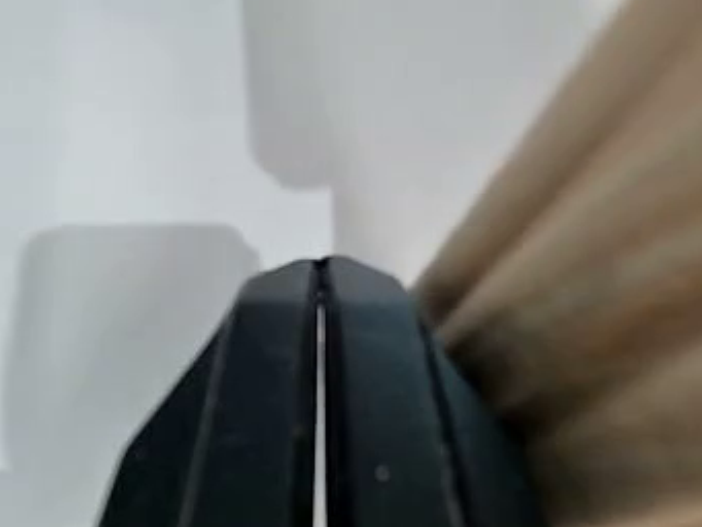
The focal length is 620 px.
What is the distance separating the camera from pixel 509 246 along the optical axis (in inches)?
3.04

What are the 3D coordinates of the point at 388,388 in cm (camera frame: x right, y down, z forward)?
(0.4, 1.3, 6.5)

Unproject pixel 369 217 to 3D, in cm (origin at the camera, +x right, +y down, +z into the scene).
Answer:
(0.4, -1.0, 13.5)

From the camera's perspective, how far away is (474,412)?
6.5 cm

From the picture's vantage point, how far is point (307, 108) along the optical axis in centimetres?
14.4

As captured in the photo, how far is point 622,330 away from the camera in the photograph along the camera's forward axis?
0.211 feet

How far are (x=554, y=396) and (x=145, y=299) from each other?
0.079 metres

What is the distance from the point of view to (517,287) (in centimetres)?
7.3

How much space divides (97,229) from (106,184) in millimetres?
11

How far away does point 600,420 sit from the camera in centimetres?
6.7

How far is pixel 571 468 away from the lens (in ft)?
0.232

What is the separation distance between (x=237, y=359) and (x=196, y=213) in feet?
0.219

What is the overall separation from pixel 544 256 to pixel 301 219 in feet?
0.232

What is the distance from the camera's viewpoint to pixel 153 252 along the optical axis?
0.124 metres

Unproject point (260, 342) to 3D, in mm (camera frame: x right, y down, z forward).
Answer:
(-10, 9, 71)

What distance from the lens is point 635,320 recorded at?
6.3 cm
